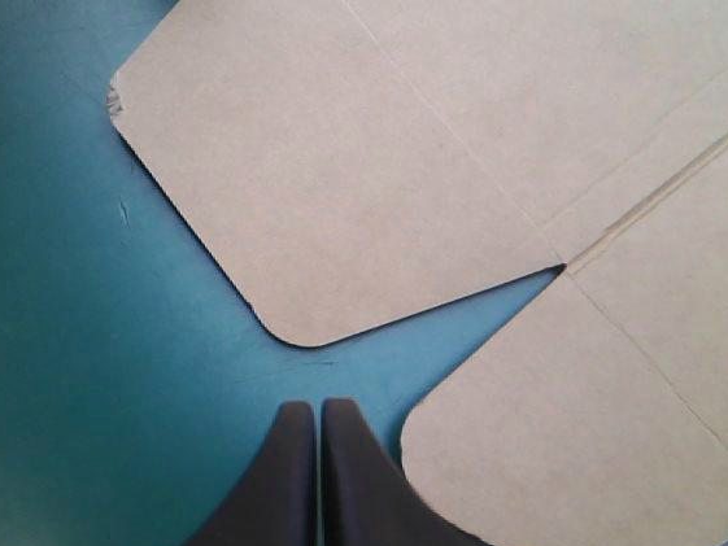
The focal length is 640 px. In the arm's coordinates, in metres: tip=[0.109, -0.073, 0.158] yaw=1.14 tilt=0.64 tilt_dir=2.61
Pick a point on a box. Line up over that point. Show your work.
Box: at (421, 156)
Going straight down, the gripper lands at: (299, 453)
Error right in the image ≈ 0.045 m
Error up in the image ≈ 0.102 m
Image right, in the arm's axes = (cos(yaw), sin(yaw)) = (cos(1.14), sin(1.14)) = (0.418, 0.909)
Image up, in the arm's axes = (-sin(yaw), cos(yaw)) = (-0.909, 0.418)
Move = error right × image right + error up × image up = 0.045 × (0.418, 0.909) + 0.102 × (-0.909, 0.418) = (-0.074, 0.084) m
New position = tip + move = (0.109, -0.073) + (-0.074, 0.084) = (0.035, 0.011) m
Distance to move = √((-0.074)² + 0.084²) = 0.112 m
Lined up to begin with (within 0.02 m)? 0.112 ≥ 0.02, so no
